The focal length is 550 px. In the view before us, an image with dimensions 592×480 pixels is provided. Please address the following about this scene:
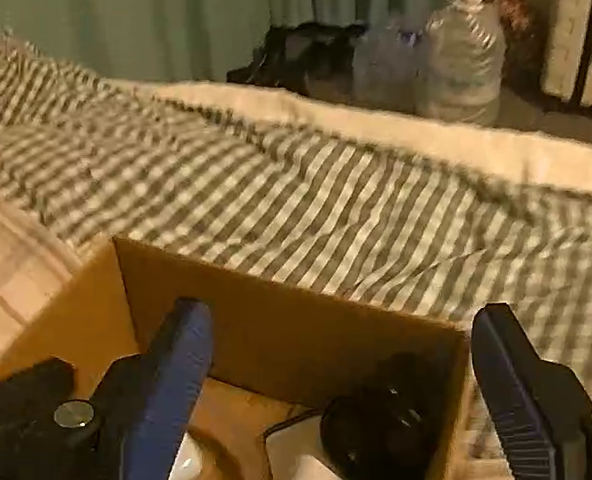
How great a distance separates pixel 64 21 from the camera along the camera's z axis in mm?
1090

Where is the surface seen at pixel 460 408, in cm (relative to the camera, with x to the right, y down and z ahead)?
(7.4, 8.0, 23.6)

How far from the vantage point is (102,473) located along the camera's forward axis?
71 mm

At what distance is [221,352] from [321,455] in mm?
95

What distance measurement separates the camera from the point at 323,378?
32.5 cm

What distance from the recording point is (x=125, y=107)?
582 millimetres

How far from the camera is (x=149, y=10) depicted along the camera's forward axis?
4.559 feet

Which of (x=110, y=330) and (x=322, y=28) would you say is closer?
(x=110, y=330)

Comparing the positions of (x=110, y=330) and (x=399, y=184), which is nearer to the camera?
(x=110, y=330)

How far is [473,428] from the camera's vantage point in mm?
320

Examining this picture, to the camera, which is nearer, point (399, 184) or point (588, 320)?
point (588, 320)

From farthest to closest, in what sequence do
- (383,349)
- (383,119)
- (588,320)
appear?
(383,119), (588,320), (383,349)

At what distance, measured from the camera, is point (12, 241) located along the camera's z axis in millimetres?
376

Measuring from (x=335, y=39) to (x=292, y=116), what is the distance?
1607 mm

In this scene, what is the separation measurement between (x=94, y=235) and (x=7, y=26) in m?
0.790

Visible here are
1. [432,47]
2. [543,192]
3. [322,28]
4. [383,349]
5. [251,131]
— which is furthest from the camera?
[322,28]

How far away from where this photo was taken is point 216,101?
0.732 metres

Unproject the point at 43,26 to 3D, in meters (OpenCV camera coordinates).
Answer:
(-0.559, -0.443, 1.029)

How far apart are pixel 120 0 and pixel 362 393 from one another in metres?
1.285

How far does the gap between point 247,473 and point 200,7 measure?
1630 millimetres

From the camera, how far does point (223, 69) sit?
189.9 centimetres

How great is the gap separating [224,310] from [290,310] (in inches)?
1.66

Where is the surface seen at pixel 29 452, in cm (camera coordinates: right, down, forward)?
(-4.0, 3.3, 7.1)
